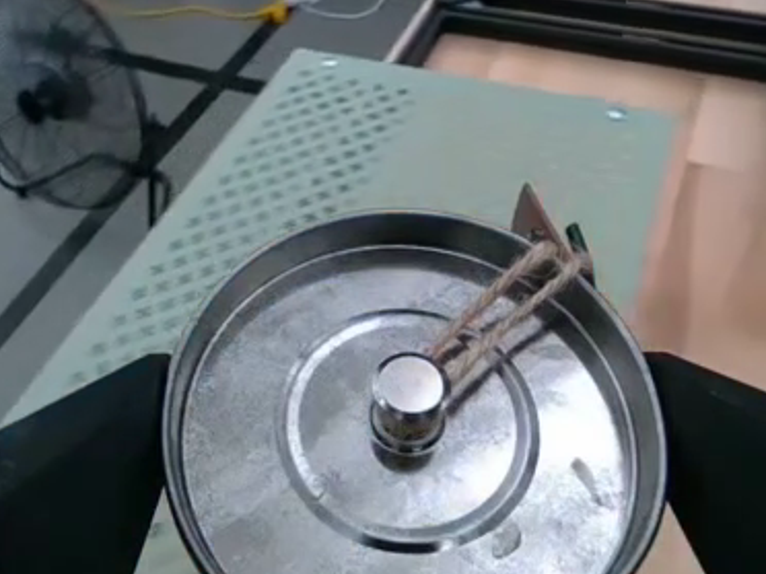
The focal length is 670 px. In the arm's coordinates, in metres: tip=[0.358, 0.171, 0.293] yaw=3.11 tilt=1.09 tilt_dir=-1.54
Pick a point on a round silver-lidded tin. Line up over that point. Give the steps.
Round silver-lidded tin: pixel (379, 521)
Going straight down, the gripper lands at: (413, 390)
Gap right in the image ≈ -0.006 m
Gap up in the image ≈ -0.021 m
Image right, in the arm's axes = (cos(yaw), sin(yaw)) = (cos(3.11), sin(3.11)) = (-1.000, 0.032)
Image up, in the arm's axes = (-sin(yaw), cos(yaw)) = (-0.032, -1.000)
Move = gap right * image right + gap up * image up = -0.006 * (-1.000, 0.032) + (-0.021) * (-0.032, -1.000) = (0.007, 0.021) m
Goal = tip + move = (0.358, 0.171) + (0.007, 0.021) = (0.365, 0.192) m
Length of the move = sqrt(0.007^2 + 0.021^2) = 0.022 m
Lined up before moving (within 0.02 m)? 0.022 >= 0.02, so no
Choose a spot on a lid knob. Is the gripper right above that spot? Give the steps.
Lid knob: pixel (408, 414)
Going straight down, the gripper lands at: (413, 390)
Gap right in the image ≈ -0.001 m
Gap up in the image ≈ -0.010 m
Image right, in the arm's axes = (cos(yaw), sin(yaw)) = (cos(3.11), sin(3.11)) = (-1.000, 0.032)
Image up, in the arm's axes = (-sin(yaw), cos(yaw)) = (-0.032, -1.000)
Move = gap right * image right + gap up * image up = -0.001 * (-1.000, 0.032) + (-0.010) * (-0.032, -1.000) = (0.001, 0.010) m
Goal = tip + move = (0.358, 0.171) + (0.001, 0.010) = (0.359, 0.181) m
Length of the move = sqrt(0.001^2 + 0.010^2) = 0.010 m
Lined up (within 0.02 m)? 0.010 < 0.02, so yes
